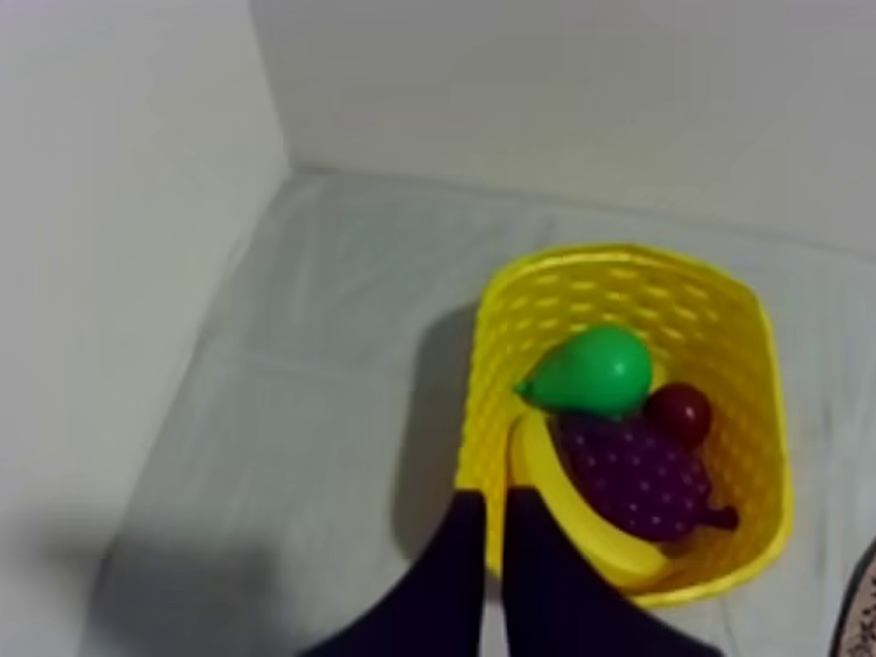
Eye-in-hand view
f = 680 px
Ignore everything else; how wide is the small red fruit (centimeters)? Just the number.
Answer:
4.8
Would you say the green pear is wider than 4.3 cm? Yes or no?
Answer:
Yes.
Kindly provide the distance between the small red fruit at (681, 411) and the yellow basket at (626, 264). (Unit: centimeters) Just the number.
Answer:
10.9
